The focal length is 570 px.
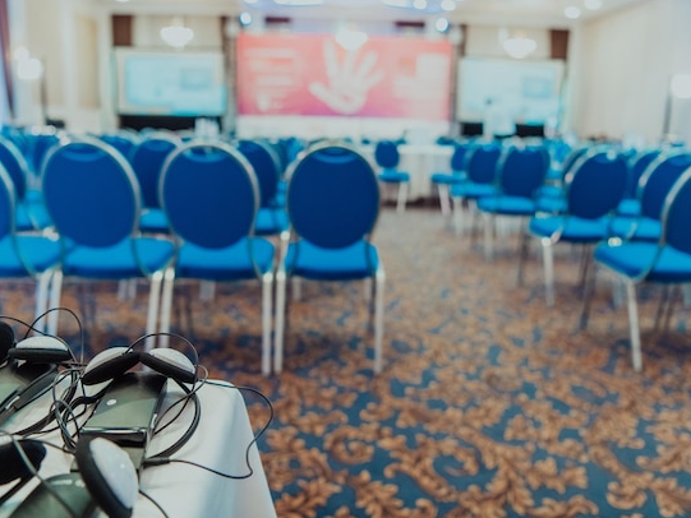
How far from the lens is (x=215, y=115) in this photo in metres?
12.9

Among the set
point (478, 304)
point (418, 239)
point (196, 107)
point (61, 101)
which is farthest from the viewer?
point (196, 107)

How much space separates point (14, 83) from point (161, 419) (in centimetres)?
1013

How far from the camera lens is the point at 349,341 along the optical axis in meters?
3.01

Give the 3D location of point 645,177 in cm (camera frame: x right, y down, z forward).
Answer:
(164, -44, 313)

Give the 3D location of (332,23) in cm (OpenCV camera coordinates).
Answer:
(-30, -544, 1303)

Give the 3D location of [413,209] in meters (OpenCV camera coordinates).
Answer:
(0.96, -0.70, 8.10)

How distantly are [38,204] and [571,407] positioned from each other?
3.50 meters

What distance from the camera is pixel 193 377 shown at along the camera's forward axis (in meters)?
0.82

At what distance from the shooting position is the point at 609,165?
3349mm

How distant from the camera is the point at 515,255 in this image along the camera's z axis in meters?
5.23

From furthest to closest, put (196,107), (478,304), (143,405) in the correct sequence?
(196,107) → (478,304) → (143,405)

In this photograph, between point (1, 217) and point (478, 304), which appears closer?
point (1, 217)

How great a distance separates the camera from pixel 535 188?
4638mm

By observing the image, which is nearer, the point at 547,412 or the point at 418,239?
the point at 547,412

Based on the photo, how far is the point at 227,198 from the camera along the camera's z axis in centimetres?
235

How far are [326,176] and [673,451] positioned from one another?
5.43 ft

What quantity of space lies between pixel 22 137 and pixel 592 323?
481 centimetres

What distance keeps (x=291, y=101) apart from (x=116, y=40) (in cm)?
412

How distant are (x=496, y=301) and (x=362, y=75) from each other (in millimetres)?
10083

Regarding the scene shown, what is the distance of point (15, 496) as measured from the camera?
0.60 metres

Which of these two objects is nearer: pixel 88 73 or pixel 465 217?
pixel 465 217

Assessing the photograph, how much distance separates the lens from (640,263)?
2688 millimetres
